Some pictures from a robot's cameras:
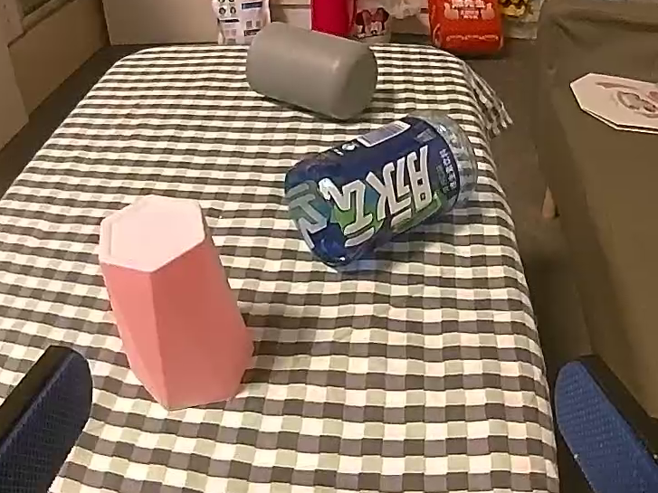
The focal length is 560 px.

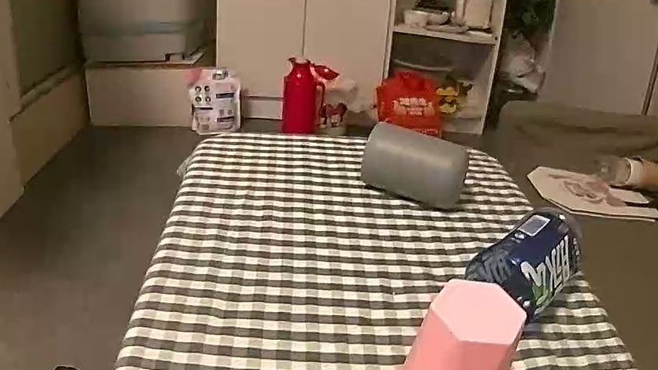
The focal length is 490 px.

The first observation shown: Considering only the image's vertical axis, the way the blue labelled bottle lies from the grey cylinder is down.
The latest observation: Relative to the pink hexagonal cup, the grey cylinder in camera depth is farther.
